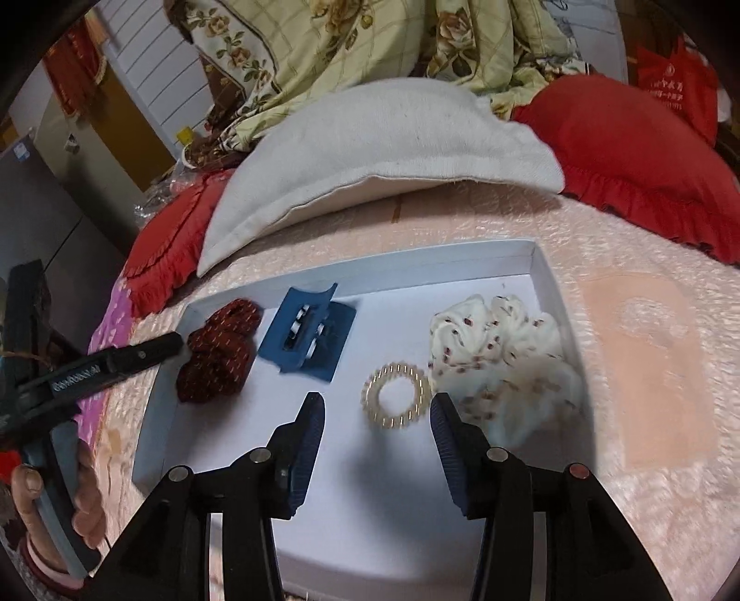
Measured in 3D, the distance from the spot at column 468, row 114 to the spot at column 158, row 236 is 46 cm.
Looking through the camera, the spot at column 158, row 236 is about 35 cm away.
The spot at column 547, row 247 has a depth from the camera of 18 cm.
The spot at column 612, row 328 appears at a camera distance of 14 cm.
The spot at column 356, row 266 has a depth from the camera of 21 cm.
